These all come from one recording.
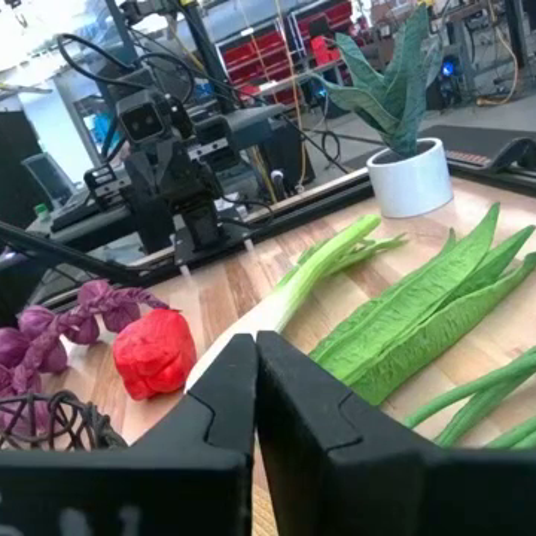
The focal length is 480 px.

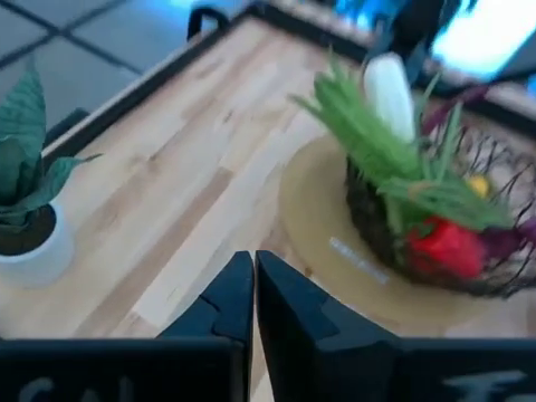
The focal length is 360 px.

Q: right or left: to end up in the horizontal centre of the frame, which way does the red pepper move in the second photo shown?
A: Left
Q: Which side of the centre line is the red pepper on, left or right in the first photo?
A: Left
